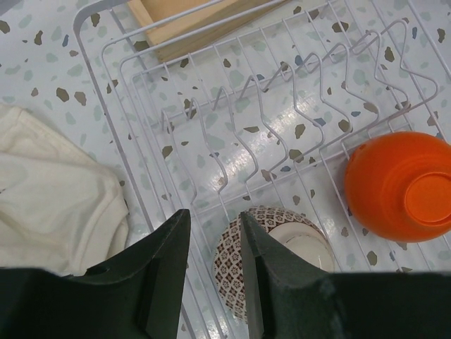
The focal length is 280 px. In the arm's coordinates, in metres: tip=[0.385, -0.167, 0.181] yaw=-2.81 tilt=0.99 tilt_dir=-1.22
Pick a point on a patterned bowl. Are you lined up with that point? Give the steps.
Patterned bowl: at (227, 265)
Spot straight below the gripper: (224, 215)
Gap right in the image ≈ 0.005 m
Gap up in the image ≈ -0.042 m
Image right, in the arm's axes = (cos(yaw), sin(yaw)) = (cos(-2.81), sin(-2.81)) = (-0.946, -0.326)
Image up, in the arm's axes = (-sin(yaw), cos(yaw)) = (0.326, -0.946)
Move = gap right × image right + gap up × image up = 0.005 × (-0.946, -0.326) + (-0.042) × (0.326, -0.946) = (-0.018, 0.038) m
Target = tip + move = (0.385, -0.167) + (-0.018, 0.038) = (0.367, -0.129) m
Distance to move = √((-0.018)² + 0.038²) = 0.042 m
Lined up (within 0.02 m)? 0.042 ≥ 0.02, so no
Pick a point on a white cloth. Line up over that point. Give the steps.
White cloth: at (63, 208)
Spot straight below the gripper: (224, 215)
Gap right in the image ≈ -0.168 m
Gap up in the image ≈ 0.006 m
Image right, in the arm's axes = (cos(yaw), sin(yaw)) = (cos(-2.81), sin(-2.81)) = (-0.946, -0.326)
Image up, in the arm's axes = (-sin(yaw), cos(yaw)) = (0.326, -0.946)
Move = gap right × image right + gap up × image up = -0.168 × (-0.946, -0.326) + 0.006 × (0.326, -0.946) = (0.161, 0.049) m
Target = tip + move = (0.385, -0.167) + (0.161, 0.049) = (0.546, -0.118) m
Distance to move = √(0.161² + 0.049²) = 0.168 m
Lined up to begin with (within 0.02 m)? 0.168 ≥ 0.02, so no
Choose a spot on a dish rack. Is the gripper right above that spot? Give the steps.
Dish rack: at (256, 119)
Spot straight below the gripper: (224, 215)
Gap right in the image ≈ 0.037 m
Gap up in the image ≈ 0.113 m
Image right, in the arm's axes = (cos(yaw), sin(yaw)) = (cos(-2.81), sin(-2.81)) = (-0.946, -0.326)
Image up, in the arm's axes = (-sin(yaw), cos(yaw)) = (0.326, -0.946)
Move = gap right × image right + gap up × image up = 0.037 × (-0.946, -0.326) + 0.113 × (0.326, -0.946) = (0.002, -0.119) m
Target = tip + move = (0.385, -0.167) + (0.002, -0.119) = (0.387, -0.286) m
Distance to move = √(0.002² + (-0.119)²) = 0.119 m
Lined up (within 0.02 m)? 0.119 ≥ 0.02, so no
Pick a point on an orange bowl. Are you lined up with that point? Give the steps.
Orange bowl: at (398, 173)
Spot straight below the gripper: (224, 215)
Gap right in the image ≈ 0.154 m
Gap up in the image ≈ 0.036 m
Image right, in the arm's axes = (cos(yaw), sin(yaw)) = (cos(-2.81), sin(-2.81)) = (-0.946, -0.326)
Image up, in the arm's axes = (-sin(yaw), cos(yaw)) = (0.326, -0.946)
Move = gap right × image right + gap up × image up = 0.154 × (-0.946, -0.326) + 0.036 × (0.326, -0.946) = (-0.134, -0.084) m
Target = tip + move = (0.385, -0.167) + (-0.134, -0.084) = (0.251, -0.251) m
Distance to move = √((-0.134)² + (-0.084)²) = 0.158 m
Lined up (within 0.02 m)? 0.158 ≥ 0.02, so no
